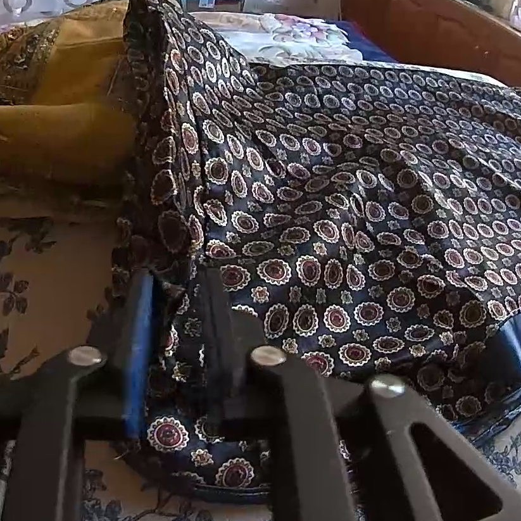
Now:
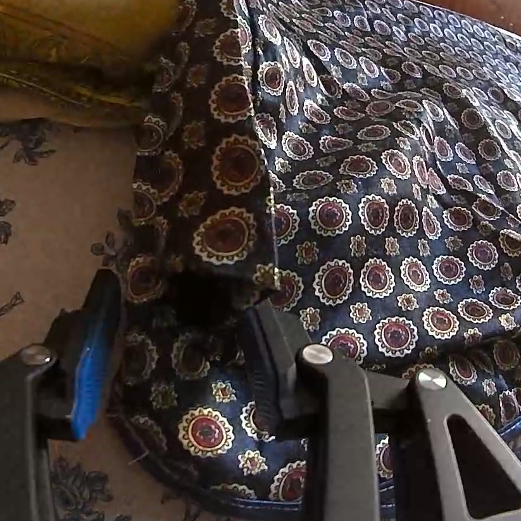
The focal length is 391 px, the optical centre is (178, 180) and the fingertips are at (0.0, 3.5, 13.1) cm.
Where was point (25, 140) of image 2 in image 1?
[33, 233]
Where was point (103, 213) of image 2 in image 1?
[94, 288]
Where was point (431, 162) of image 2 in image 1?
[360, 226]
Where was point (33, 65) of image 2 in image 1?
[36, 181]
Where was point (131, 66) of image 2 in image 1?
[106, 180]
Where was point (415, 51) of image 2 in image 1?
[362, 118]
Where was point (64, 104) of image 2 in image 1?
[60, 207]
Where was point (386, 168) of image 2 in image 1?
[318, 235]
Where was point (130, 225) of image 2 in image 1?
[111, 297]
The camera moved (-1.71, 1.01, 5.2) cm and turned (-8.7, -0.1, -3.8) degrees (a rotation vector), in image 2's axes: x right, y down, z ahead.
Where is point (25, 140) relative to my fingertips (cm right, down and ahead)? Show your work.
Match in image 1: (33, 233)
Lens distortion: too large to triangulate
Depth by eye ≈ 16.2 cm
Right of the camera ≈ -6.7 cm
Down from the camera ≈ -1.8 cm
Offset = (right, down, depth) − fingertips = (-6.7, -1.8, 16.2) − (0.0, 3.5, 13.1) = (-6.7, -5.3, 3.1) cm
Would closing now pinch that exact spot? no
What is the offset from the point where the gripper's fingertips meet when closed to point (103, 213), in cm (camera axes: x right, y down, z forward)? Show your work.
Match in image 1: (94, 288)
Lens distortion: too large to triangulate
Depth by eye ≈ 14.0 cm
Right of the camera = (x − centre x) × depth / focal length = (103 − 178) × 14.0 / 391 = -2.7 cm
Down from the camera = (y − centre y) × depth / focal length = (213 − 180) × 14.0 / 391 = 1.2 cm
Offset = (right, down, depth) − fingertips = (-2.7, 1.2, 14.0) − (0.0, 3.5, 13.1) = (-2.7, -2.3, 0.9) cm
Would closing now pinch that exact spot? no
